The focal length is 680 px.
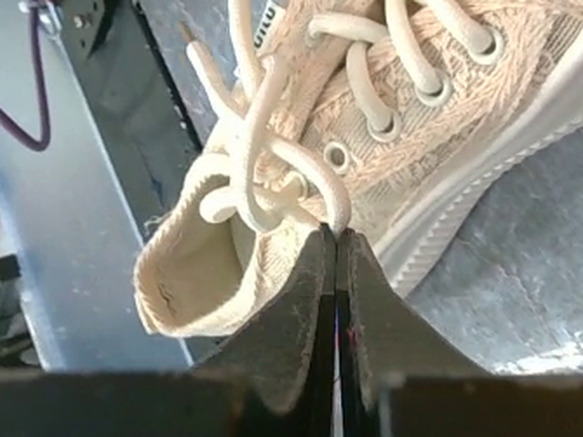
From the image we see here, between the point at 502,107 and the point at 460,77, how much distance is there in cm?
1.1

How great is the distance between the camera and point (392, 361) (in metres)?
0.083

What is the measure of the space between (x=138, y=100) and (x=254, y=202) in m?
0.272

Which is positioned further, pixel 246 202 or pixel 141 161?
pixel 141 161

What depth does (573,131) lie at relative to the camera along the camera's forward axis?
17.2 cm

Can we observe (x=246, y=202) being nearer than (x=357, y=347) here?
No

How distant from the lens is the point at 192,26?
1.150 ft

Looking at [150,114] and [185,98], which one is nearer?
[185,98]

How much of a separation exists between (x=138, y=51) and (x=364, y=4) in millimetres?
277

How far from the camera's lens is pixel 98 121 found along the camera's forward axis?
49.0cm

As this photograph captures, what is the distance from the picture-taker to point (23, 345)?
0.928 m

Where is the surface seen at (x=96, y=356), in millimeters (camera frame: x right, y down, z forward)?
(-176, 123, 648)

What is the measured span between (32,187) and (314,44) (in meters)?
0.581

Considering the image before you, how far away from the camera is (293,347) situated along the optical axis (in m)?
0.089

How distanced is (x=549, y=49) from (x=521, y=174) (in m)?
0.075

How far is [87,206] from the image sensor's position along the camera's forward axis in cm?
55.8

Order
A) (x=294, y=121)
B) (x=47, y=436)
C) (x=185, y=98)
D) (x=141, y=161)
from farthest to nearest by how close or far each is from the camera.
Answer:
(x=141, y=161)
(x=185, y=98)
(x=294, y=121)
(x=47, y=436)

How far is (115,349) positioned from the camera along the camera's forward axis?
0.591m

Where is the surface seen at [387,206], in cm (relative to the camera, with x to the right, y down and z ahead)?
(2.5, -0.3, 17.5)

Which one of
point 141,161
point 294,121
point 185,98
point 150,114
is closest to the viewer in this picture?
point 294,121

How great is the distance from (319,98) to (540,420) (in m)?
0.143

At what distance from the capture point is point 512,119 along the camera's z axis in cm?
14.9

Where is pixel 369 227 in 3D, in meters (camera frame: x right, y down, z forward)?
(0.021, 0.002, 0.183)
